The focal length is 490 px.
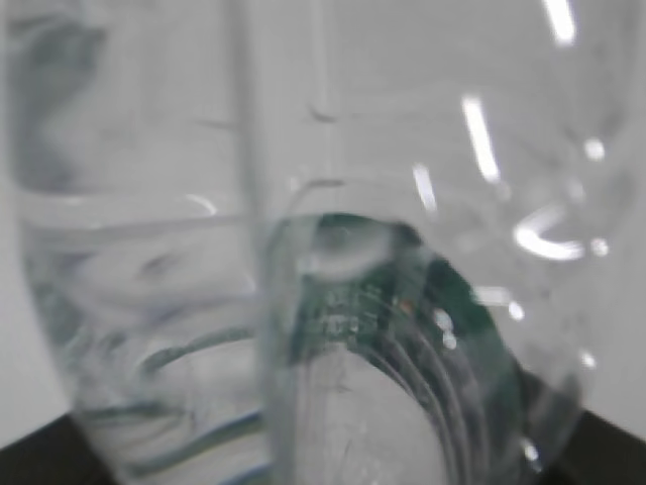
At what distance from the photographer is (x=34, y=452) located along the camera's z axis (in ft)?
0.217

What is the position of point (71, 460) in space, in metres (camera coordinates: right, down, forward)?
(-0.033, 0.030, 0.064)

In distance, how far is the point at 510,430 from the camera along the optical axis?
0.072 metres

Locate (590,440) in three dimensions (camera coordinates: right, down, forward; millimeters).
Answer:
(37, 30, 69)

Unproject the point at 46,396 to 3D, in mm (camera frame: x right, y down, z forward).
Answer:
(-172, 106, 309)

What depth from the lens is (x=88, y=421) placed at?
7.5 centimetres

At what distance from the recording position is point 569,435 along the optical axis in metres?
0.070

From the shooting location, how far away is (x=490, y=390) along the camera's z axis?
0.274 ft

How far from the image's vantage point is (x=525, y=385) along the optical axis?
0.084m

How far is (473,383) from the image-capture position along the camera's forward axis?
0.291ft

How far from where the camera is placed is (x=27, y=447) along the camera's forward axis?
2.66 inches

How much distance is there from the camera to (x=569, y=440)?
0.069 meters
